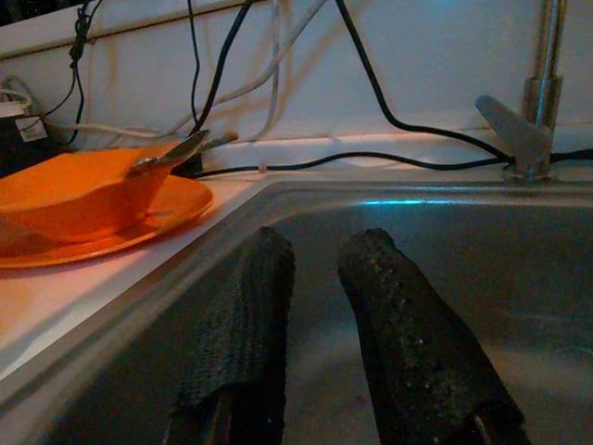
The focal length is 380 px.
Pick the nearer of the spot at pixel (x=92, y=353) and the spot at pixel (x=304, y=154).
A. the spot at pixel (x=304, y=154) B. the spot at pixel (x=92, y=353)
B
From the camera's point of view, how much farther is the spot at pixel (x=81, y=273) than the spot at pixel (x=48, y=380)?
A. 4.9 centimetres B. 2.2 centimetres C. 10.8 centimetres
C
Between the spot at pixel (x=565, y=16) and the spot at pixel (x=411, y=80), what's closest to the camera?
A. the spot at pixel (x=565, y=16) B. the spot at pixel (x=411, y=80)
A
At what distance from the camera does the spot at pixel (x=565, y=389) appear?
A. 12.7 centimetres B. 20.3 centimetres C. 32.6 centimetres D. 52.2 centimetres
C
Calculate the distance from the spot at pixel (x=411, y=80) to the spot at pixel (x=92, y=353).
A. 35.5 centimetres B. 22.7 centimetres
A
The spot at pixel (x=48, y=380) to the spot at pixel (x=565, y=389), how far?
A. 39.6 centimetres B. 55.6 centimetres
A
